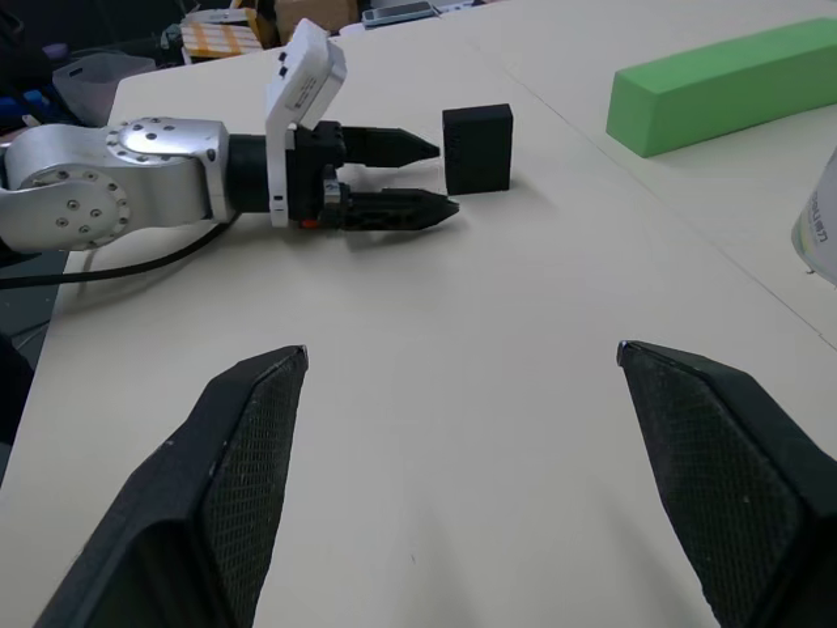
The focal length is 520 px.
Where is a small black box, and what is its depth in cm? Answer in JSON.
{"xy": [478, 134], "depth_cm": 32.9}
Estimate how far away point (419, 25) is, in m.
0.629
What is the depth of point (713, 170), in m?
0.355
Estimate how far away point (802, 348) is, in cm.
24.6
